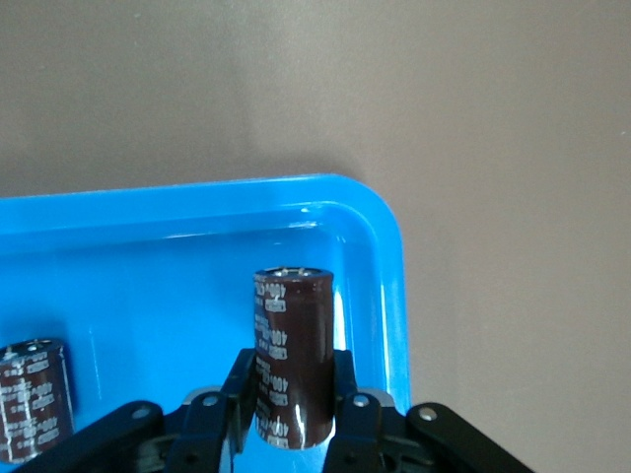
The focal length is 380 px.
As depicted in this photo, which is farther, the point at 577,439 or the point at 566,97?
the point at 577,439

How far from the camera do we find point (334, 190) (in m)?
0.168

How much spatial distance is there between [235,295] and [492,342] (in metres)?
0.152

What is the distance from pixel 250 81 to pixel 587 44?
7.46 inches

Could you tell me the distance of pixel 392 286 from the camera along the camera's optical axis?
0.178 meters

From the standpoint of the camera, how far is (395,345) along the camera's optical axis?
18.2 cm

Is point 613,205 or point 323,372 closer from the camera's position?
point 323,372

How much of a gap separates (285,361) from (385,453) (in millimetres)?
42

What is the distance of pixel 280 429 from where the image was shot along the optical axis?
131mm

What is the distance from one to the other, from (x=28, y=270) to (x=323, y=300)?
0.148 m

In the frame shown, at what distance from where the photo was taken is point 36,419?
166 millimetres

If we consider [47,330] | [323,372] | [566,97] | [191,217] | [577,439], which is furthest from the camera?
[577,439]

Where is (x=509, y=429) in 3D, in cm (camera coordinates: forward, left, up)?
(23.2, -11.7, -11.6)

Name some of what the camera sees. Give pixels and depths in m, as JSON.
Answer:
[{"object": "dark brown electrolytic capacitor", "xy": [292, 359], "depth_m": 0.129}]

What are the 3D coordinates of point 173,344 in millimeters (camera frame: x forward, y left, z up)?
(195, 74, -53)

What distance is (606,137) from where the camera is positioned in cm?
22.2

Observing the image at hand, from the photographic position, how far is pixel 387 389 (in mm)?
184

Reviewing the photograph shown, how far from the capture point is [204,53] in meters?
0.185
